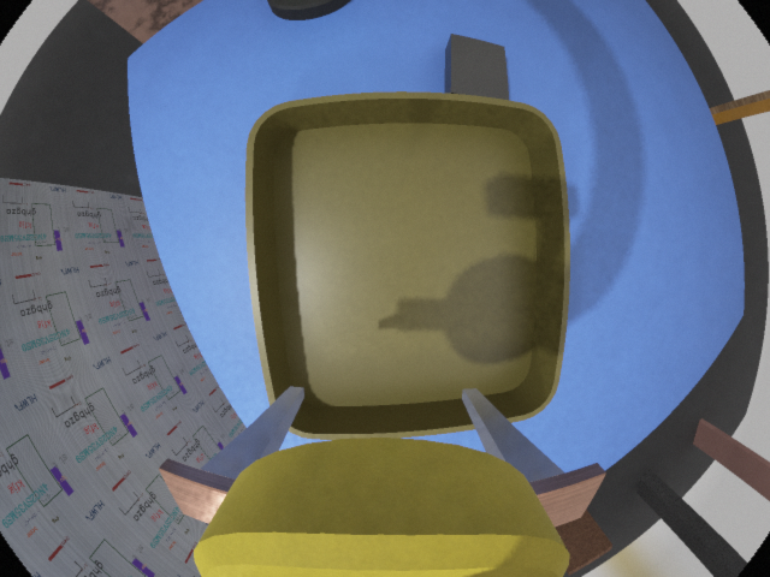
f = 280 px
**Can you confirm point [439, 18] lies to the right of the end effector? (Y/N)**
Y.

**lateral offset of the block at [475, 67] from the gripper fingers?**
2.9 in to the right.

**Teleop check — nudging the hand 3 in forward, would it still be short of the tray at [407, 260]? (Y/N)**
Y.

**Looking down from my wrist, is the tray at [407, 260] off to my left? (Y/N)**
N.

